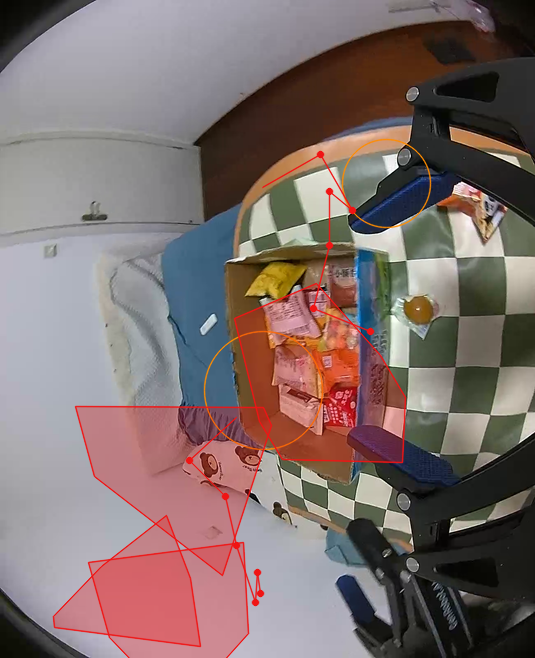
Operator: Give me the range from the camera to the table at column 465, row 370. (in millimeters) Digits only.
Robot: 290
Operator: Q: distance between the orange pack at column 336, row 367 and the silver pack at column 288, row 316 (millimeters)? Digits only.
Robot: 106
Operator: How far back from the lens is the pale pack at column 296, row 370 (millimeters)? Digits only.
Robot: 435
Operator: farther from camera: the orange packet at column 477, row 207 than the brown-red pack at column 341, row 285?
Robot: nope
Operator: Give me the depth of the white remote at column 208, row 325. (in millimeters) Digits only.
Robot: 1272
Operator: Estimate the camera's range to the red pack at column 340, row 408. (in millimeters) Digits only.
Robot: 378
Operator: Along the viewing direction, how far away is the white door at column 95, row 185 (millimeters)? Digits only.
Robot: 1169
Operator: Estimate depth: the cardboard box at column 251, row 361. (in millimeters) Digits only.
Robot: 477
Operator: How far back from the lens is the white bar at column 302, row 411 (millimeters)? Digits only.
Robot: 443
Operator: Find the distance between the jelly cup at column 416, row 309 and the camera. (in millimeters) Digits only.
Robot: 297
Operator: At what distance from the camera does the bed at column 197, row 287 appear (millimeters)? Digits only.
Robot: 1271
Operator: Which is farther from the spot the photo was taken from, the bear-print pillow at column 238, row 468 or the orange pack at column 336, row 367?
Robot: bear-print pillow
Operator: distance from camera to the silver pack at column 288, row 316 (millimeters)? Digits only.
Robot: 382
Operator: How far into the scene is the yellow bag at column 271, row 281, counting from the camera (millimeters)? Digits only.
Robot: 402
